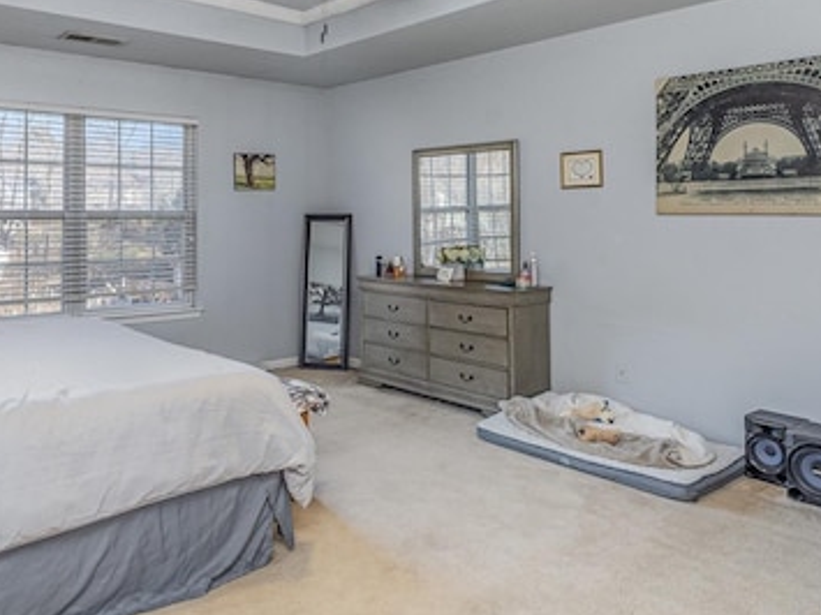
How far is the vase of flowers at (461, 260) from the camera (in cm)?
509.8
